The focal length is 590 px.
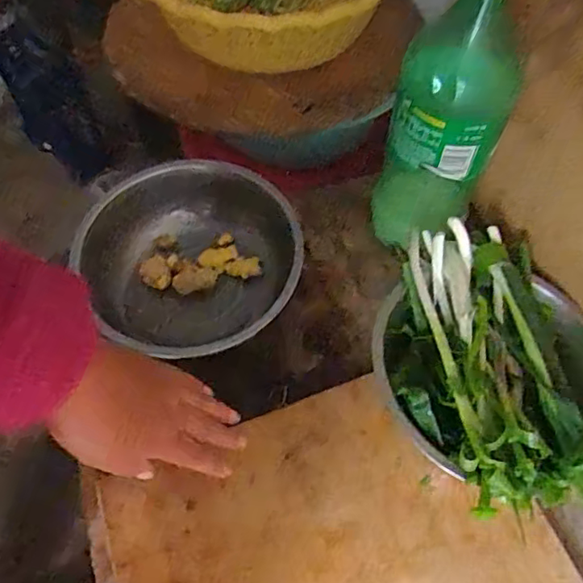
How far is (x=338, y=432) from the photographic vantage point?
547 millimetres

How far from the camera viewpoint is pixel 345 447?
0.542 metres

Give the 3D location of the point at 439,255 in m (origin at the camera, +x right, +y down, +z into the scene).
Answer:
(0.140, -0.034, 0.551)

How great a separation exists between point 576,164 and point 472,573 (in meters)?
0.378

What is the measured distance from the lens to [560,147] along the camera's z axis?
0.557 meters

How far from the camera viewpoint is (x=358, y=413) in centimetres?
55.5

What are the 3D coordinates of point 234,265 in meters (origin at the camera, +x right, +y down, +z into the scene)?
(-0.065, -0.030, 0.666)

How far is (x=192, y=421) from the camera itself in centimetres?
48.0

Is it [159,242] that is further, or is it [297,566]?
[159,242]

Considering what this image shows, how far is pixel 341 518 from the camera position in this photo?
51.7 cm

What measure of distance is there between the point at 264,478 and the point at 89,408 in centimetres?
17.4

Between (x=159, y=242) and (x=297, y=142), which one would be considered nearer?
(x=159, y=242)

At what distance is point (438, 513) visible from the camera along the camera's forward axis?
1.704 feet

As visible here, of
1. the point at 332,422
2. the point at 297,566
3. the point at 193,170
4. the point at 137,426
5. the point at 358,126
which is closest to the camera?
the point at 137,426

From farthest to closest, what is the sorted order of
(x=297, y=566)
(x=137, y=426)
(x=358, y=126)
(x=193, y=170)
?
(x=358, y=126) → (x=193, y=170) → (x=297, y=566) → (x=137, y=426)

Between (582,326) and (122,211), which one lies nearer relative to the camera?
(582,326)

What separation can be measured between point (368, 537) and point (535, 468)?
0.154m

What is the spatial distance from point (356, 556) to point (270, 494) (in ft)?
0.286

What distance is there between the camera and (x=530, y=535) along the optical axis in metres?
0.497

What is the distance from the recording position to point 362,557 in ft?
1.645

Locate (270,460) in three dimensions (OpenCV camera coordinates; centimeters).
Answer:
(-1.9, 15.0, 53.8)

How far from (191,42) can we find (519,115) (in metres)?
0.433

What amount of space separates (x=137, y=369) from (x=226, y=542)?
0.555ft
